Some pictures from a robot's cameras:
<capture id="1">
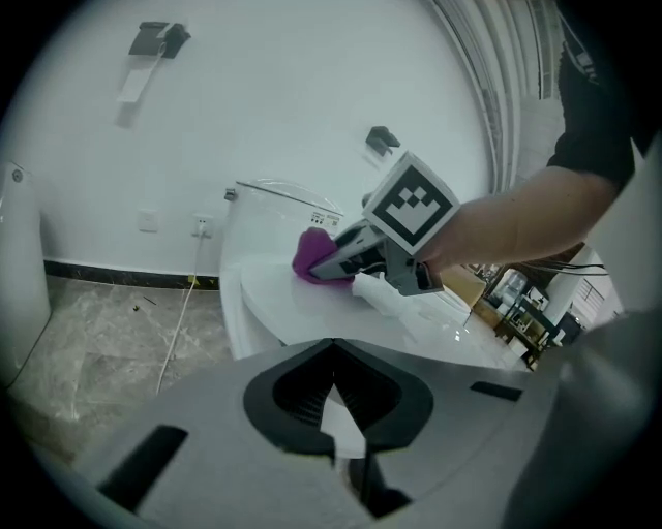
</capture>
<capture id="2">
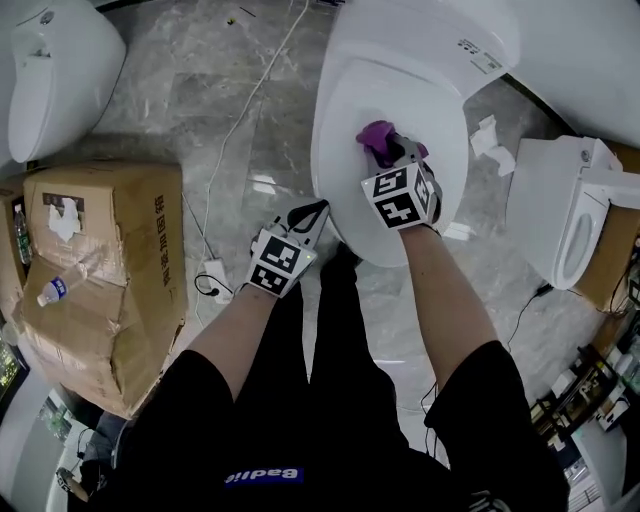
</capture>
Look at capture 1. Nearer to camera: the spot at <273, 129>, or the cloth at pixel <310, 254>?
the cloth at pixel <310, 254>
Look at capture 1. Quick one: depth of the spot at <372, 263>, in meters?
0.182 m
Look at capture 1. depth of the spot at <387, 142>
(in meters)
0.714 m
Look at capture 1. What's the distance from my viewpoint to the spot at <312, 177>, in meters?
0.707 m
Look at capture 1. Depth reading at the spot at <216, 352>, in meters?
0.505 m
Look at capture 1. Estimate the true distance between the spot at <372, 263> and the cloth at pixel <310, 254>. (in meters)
0.088 m
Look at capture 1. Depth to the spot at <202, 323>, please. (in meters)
0.564 m
